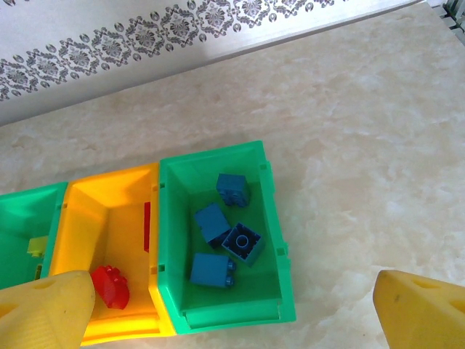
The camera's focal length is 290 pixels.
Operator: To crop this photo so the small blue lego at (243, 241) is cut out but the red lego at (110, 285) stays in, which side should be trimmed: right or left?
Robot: Right.
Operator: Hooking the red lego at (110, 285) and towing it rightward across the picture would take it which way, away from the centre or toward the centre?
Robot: Toward the centre.
